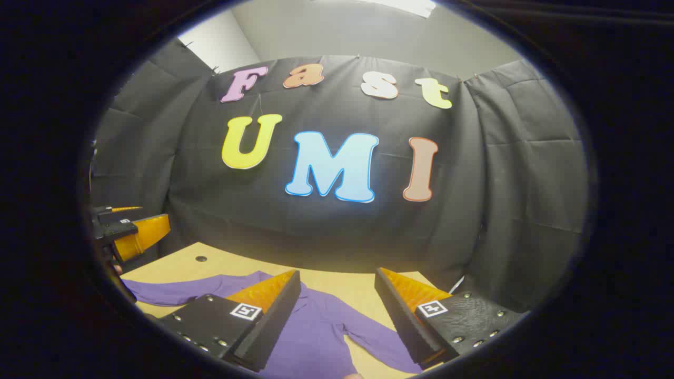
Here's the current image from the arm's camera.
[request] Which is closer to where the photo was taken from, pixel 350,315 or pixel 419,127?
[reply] pixel 350,315
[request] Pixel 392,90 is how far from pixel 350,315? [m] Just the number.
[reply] 1.088
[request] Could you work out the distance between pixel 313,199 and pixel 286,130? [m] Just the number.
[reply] 0.373
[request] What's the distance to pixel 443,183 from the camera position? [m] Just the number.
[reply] 0.672
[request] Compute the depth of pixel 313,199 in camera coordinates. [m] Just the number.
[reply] 0.659
